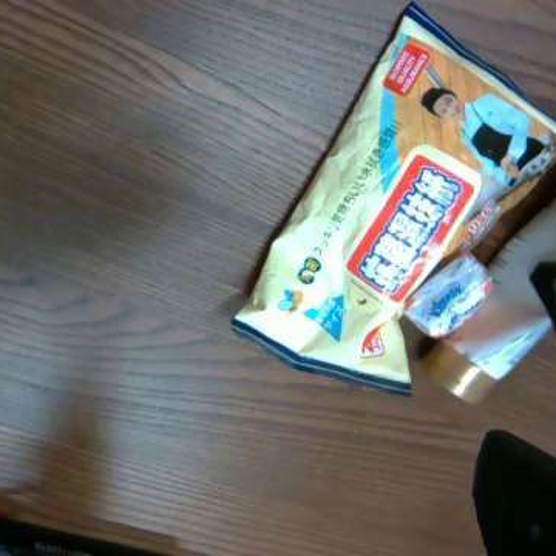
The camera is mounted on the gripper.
Q1. Which side of the frame, right or left, holds the foil snack pouch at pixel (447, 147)?
(a) right (b) left
A1. (a) right

Q2. In top-left-origin pixel coordinates, is the y of the small packet at pixel (447, 300) minus the y of the foil snack pouch positive or negative?
(a) negative (b) positive
A2. (b) positive

Q3. Ranked by vertical place in the image, with rank 1 nearest the top edge, which of the foil snack pouch or the small packet at pixel (447, 300) has the lower-numbered rank?
(a) the small packet (b) the foil snack pouch
A3. (b) the foil snack pouch

Q4. To keep the small packet at pixel (447, 300) in view, which half of the photo should you cover, the right or left?
(a) left (b) right
A4. (a) left

Q5. In a horizontally flipped, selfie-style version of this photo, is the foil snack pouch on the right or left?
(a) left (b) right
A5. (a) left

